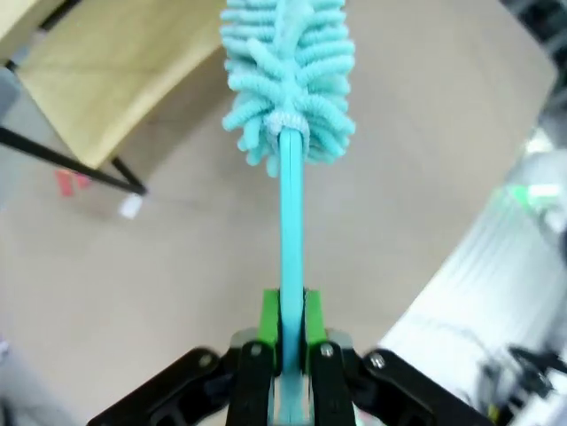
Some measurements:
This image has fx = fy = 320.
Prompt: How much more distant than the spot at [244, 43] is the spot at [446, 117]? Answer in mm. Leave out the unit.
Response: 338

Prompt: How far back from the lens is the spot at [253, 91]? Answer in mm. Leave out the unit.
Response: 131

Prompt: What depth would a depth sensor at the camera report for the spot at [178, 164]? Answer in mm. Leave out the unit.
Response: 425

Prompt: Is it the spot at [507, 280] or the spot at [465, 19] that's closer to the camera?
Response: spot at [465, 19]

Prompt: What is the direct line distance between the spot at [446, 117] and the spot at [178, 164]? Answer in mm. Leave out the unit.
Response: 425

Prompt: From the camera, how far is the spot at [554, 140]? Answer in mm. Leave out the unit.
Response: 636

Prompt: How much distance lies between the spot at [253, 91] and the spot at [465, 19], point to point? Answer in mm. Leave out the unit.
Response: 621

